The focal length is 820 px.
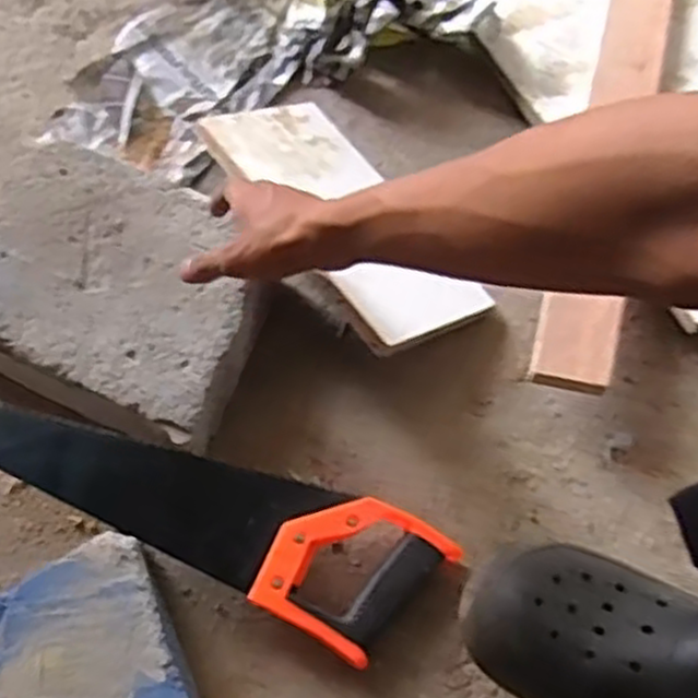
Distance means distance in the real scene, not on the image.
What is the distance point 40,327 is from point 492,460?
378 mm

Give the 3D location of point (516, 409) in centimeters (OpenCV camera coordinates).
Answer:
(13.6, 5.4, 71.7)

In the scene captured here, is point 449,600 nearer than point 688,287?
No

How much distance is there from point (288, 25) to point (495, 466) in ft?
1.586

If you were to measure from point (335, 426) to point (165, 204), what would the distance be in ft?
0.760

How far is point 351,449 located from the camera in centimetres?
67.8

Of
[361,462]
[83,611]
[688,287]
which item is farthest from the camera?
[361,462]

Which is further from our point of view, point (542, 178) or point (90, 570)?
point (90, 570)

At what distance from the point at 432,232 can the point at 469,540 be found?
29.6 cm

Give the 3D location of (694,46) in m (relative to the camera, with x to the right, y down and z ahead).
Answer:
(0.308, -0.268, 0.876)

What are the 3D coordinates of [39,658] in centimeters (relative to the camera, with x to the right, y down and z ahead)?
(-20.7, 20.7, 50.5)

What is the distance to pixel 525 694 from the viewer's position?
573 mm

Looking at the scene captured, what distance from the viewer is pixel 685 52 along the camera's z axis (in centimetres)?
87.3

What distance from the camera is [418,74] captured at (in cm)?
86.6

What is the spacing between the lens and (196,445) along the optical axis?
0.609 meters

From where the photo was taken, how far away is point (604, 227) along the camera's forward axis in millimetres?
368

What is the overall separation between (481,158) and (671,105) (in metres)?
0.090

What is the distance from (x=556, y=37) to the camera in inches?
34.52

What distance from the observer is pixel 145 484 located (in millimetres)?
585

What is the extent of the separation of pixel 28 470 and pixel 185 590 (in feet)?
0.500

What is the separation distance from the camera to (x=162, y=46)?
2.851 ft

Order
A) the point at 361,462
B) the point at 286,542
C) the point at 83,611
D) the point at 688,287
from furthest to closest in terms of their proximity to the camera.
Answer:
the point at 361,462, the point at 286,542, the point at 83,611, the point at 688,287

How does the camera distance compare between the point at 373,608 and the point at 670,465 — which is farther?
the point at 670,465
